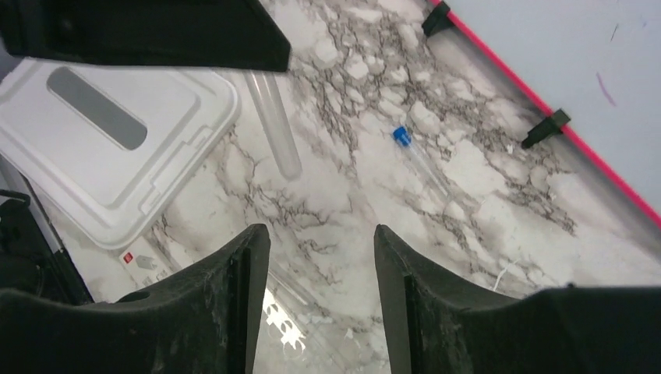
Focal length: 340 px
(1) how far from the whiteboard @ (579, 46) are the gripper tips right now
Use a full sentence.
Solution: The whiteboard lies roughly 26.7 cm from the fingertips.
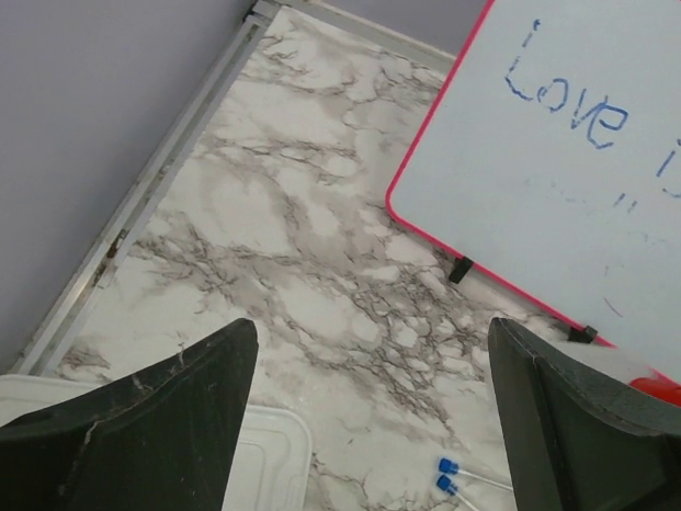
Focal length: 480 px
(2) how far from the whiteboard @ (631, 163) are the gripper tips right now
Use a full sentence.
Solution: The whiteboard lies roughly 38.5 cm from the fingertips.
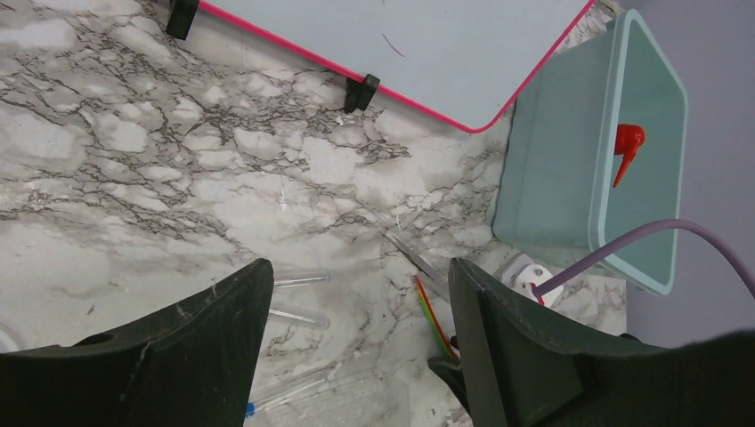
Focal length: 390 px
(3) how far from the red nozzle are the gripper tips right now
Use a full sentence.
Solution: The red nozzle lies roughly 39.7 cm from the fingertips.
